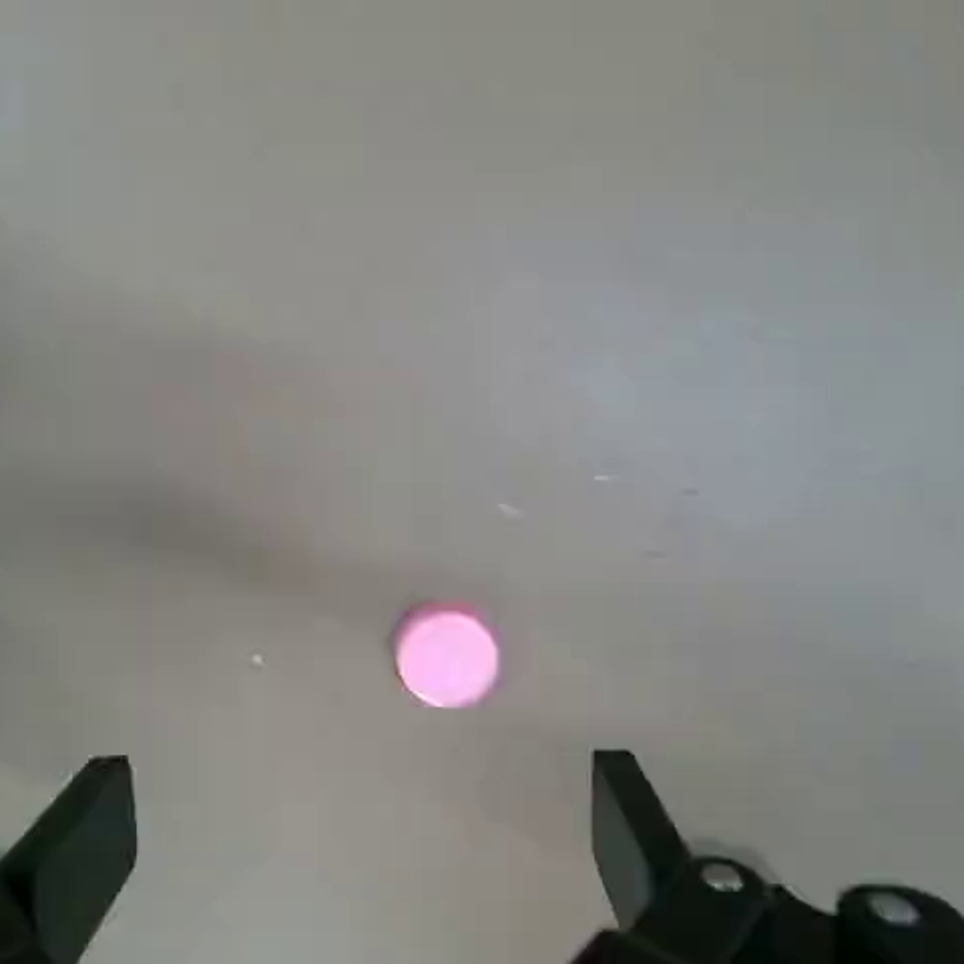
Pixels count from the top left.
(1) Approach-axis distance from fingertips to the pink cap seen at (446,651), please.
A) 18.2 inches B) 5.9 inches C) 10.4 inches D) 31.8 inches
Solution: B)
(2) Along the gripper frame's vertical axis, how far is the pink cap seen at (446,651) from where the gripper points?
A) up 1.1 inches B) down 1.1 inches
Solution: B)
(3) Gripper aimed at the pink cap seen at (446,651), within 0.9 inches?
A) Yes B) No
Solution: B)
